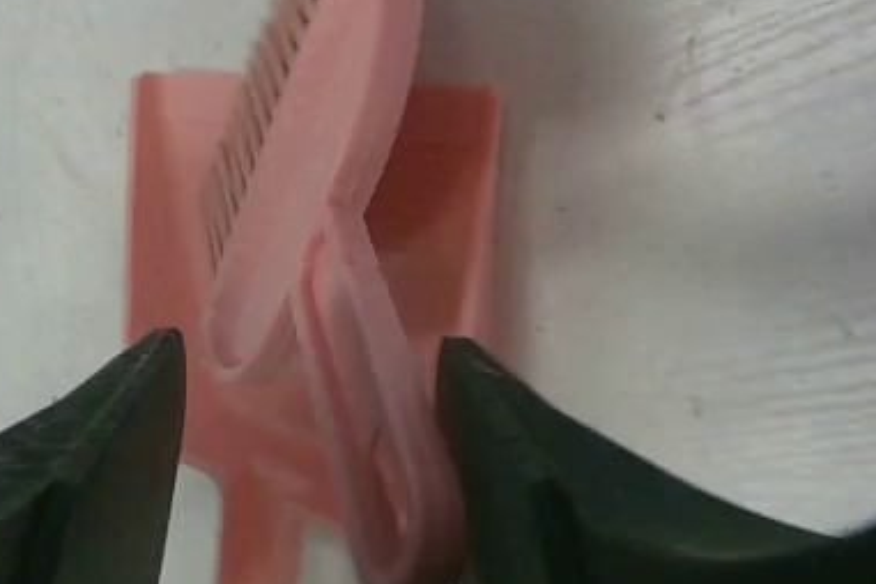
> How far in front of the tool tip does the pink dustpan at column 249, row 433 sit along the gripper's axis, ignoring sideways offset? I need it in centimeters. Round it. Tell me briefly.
6 centimetres.
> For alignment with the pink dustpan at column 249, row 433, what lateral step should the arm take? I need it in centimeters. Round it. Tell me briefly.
Estimate: 2 centimetres to the left.
